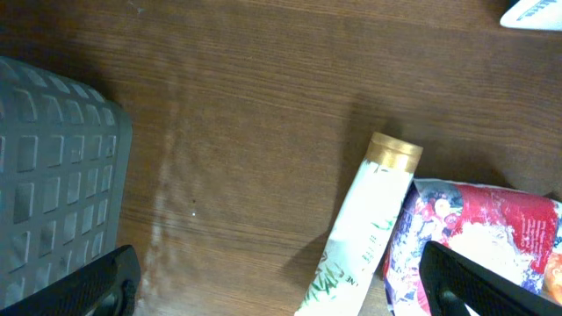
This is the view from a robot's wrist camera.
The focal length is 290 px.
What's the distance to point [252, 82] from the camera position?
31.2 centimetres.
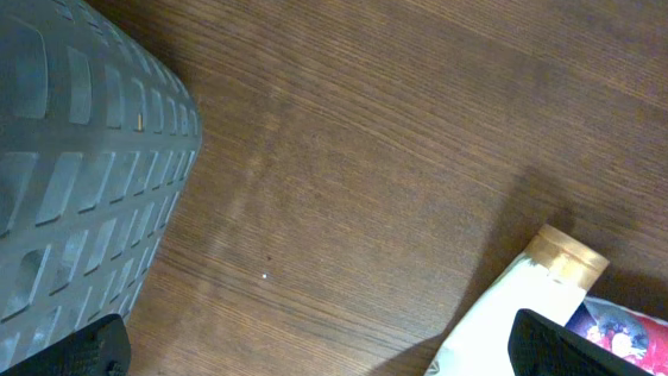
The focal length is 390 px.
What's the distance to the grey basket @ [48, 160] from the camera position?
11.5 centimetres.
